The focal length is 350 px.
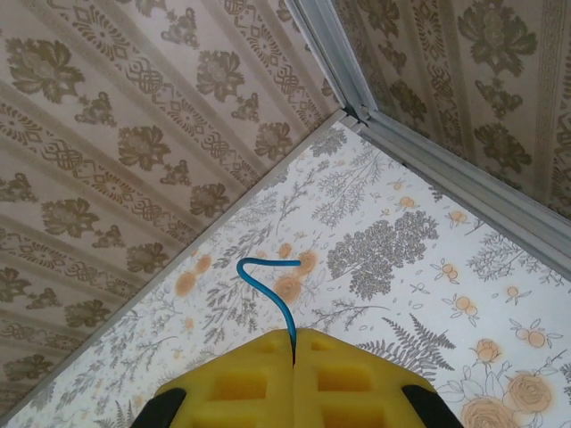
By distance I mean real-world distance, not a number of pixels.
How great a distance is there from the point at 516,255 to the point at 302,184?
0.278 m

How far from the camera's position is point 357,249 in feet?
1.347

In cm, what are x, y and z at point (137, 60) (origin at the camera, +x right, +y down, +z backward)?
(-17.6, -18.0, -40.5)

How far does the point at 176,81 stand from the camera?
43.8 cm

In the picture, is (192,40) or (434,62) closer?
(434,62)

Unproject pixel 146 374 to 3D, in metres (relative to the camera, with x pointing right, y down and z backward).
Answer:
(-0.195, 0.222, -0.476)

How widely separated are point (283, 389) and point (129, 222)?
1.691 feet

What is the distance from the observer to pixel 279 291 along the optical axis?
0.437m

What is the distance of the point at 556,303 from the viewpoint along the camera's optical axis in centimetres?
29.1

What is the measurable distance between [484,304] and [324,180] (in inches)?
9.94

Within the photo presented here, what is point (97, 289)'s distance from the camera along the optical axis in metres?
0.561

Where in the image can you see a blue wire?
(264, 262)

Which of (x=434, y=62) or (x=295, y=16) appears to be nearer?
(x=434, y=62)

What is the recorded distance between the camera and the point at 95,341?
0.570 meters

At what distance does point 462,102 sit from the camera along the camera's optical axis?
1.165ft

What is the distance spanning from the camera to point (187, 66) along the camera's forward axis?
435 mm

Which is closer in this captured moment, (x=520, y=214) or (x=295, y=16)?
(x=520, y=214)

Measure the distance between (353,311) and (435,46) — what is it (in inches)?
10.84
